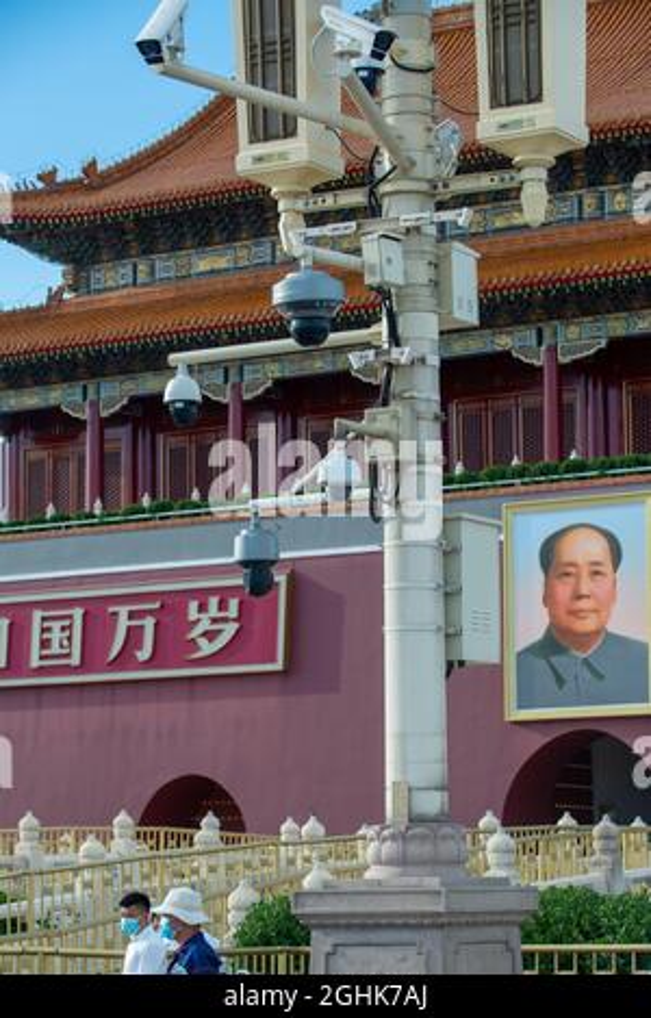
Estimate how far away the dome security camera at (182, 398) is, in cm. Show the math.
Edges: (183, 364), (183, 425)
True size ≈ 34.9 cm
Apparent size = 425 − 364 = 61 px
Focal length ≈ 2570 px
Depth = focal length × true size ÷ apparent size = 2570 × 34.9 ÷ 61 = 1470.4 cm
